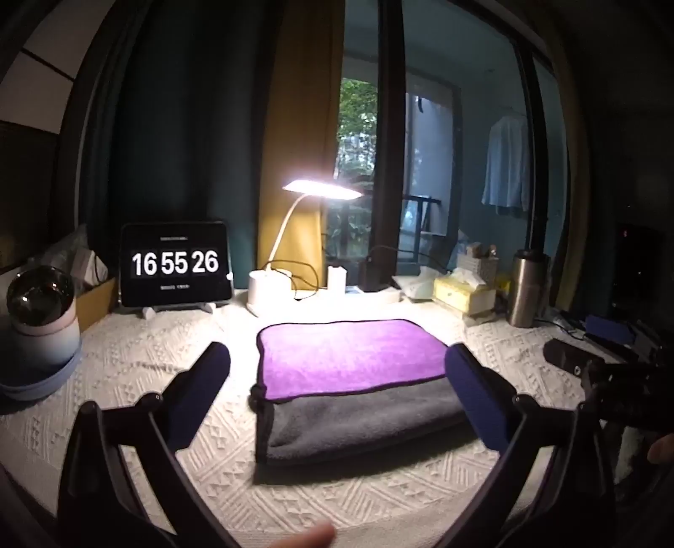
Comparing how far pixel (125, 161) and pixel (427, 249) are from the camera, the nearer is pixel (125, 161).
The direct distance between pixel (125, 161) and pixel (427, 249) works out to 96.1 inches.
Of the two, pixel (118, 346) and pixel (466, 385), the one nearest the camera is pixel (466, 385).
